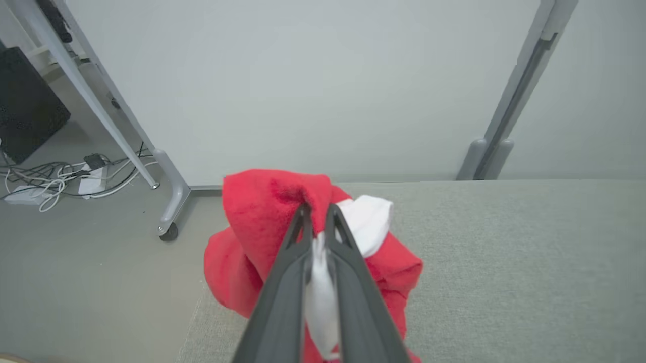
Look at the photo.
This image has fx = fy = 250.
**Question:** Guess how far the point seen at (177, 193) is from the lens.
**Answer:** 0.870 m

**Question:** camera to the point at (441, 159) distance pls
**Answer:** 0.716 m

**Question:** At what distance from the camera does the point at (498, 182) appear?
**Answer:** 0.389 m

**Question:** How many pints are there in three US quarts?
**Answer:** There are six pints in three US quarts.

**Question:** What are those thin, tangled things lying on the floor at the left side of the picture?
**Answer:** They are electrical cables, some white and some dark.

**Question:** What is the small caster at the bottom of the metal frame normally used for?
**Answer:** Rolling the frame around

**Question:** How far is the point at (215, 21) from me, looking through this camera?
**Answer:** 0.496 m

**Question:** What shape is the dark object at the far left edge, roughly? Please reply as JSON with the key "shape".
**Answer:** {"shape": "boxy"}

